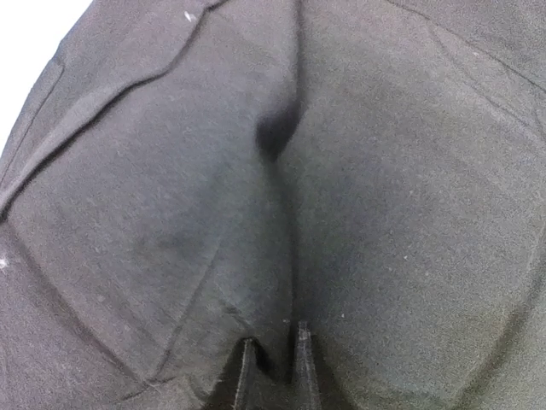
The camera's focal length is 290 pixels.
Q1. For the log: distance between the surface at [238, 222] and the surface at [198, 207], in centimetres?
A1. 1.7 cm.

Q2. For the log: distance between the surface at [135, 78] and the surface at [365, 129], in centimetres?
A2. 11.1 cm.

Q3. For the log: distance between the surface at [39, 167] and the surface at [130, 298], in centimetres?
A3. 9.4 cm.

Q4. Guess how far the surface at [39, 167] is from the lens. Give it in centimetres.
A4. 12.7 cm.

